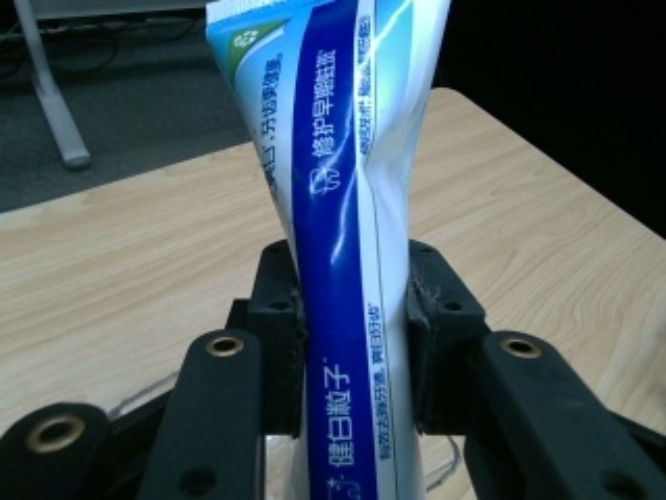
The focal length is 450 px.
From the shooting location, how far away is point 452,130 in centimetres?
53.2

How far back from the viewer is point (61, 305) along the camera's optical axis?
11.73 inches

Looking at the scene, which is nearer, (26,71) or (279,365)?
(279,365)

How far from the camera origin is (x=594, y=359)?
36.0 cm

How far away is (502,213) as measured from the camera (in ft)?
1.482

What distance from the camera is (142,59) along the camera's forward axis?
1669 mm

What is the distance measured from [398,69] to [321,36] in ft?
0.051

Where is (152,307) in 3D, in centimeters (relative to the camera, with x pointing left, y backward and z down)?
(12.8, -31.2, 4.1)

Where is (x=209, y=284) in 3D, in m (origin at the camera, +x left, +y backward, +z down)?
(0.093, -0.333, 0.026)

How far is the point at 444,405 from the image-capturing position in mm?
82

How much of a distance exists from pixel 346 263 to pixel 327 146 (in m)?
0.021

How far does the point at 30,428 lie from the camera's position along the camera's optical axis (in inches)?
2.18

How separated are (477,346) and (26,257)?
0.345m

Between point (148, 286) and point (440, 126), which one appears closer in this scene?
point (148, 286)

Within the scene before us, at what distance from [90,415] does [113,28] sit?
2.129 meters

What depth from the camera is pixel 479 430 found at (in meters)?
0.076

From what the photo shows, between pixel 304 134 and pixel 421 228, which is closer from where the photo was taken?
pixel 304 134

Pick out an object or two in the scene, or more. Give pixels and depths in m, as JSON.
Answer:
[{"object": "toothpaste tube", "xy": [350, 238], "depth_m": 0.081}]
